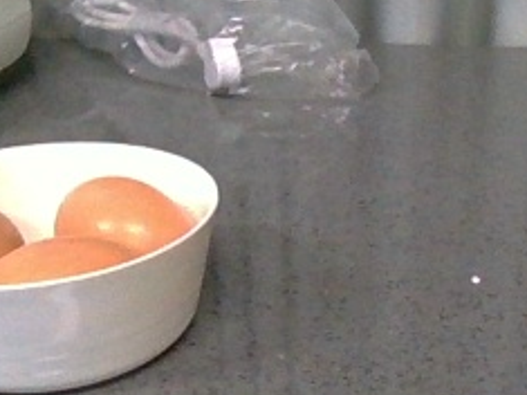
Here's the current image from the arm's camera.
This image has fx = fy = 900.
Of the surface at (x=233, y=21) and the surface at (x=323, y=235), the surface at (x=323, y=235) is lower.
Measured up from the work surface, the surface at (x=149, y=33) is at 2.4 cm.
